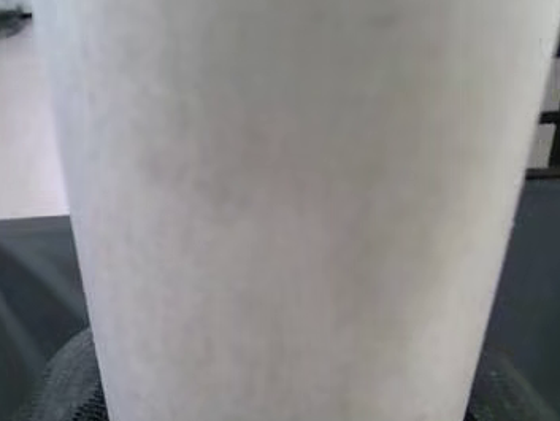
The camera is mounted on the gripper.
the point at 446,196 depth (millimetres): 51
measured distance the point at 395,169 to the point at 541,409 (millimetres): 35
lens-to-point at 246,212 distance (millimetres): 49
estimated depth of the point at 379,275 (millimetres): 50
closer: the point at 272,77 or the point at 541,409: point at 272,77
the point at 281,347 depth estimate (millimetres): 50
